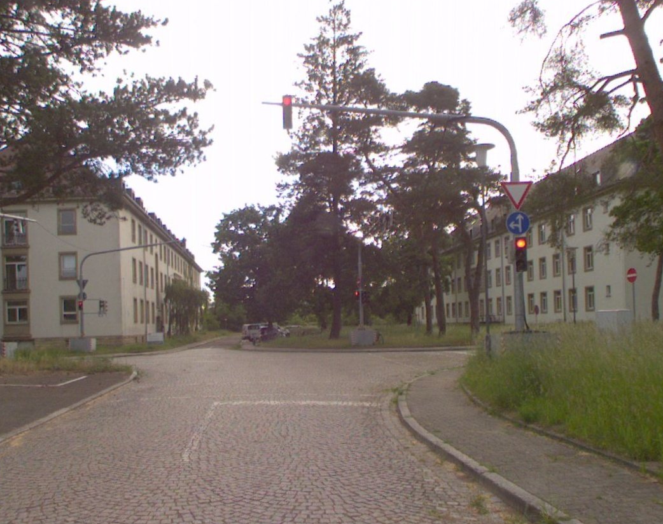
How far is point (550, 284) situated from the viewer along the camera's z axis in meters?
64.8

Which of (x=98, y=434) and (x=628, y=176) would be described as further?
(x=628, y=176)

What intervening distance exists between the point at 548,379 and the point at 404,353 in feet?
67.7

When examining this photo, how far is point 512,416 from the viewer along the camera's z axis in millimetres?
8972

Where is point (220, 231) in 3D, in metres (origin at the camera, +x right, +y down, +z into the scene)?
(-10.79, -2.75, 57.75)

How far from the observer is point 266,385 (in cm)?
1564

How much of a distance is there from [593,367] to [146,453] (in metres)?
5.62

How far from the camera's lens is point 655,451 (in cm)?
595

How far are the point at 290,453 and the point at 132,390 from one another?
945 cm

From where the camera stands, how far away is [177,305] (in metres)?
66.0

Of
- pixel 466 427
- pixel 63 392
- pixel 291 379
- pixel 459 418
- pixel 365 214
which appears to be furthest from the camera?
pixel 365 214

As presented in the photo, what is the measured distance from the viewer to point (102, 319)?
4668 cm

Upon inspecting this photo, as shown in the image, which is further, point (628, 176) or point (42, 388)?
point (628, 176)

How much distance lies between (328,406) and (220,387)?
15.0 ft

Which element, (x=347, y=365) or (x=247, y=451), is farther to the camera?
(x=347, y=365)

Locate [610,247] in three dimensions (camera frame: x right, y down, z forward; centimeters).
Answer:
(786, -34, 1897)

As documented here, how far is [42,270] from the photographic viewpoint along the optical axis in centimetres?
4656

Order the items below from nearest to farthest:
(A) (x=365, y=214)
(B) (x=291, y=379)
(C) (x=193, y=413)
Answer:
(C) (x=193, y=413)
(B) (x=291, y=379)
(A) (x=365, y=214)

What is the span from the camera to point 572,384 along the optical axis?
8.73 metres

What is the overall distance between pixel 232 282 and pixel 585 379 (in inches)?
1975

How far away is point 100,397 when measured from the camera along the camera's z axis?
14.2 meters

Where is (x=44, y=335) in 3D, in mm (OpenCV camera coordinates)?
(-22829, 5700, 46040)

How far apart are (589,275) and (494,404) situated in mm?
51532
